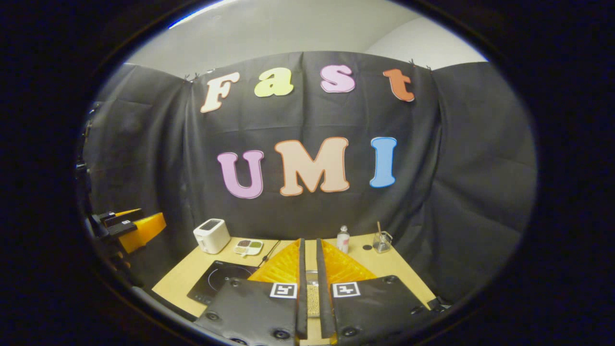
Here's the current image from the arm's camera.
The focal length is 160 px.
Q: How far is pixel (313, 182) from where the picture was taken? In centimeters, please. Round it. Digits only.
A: 79
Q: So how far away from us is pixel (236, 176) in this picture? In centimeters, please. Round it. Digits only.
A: 81
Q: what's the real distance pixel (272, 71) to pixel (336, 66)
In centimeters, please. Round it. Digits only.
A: 39
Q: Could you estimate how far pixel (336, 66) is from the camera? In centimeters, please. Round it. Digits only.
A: 68
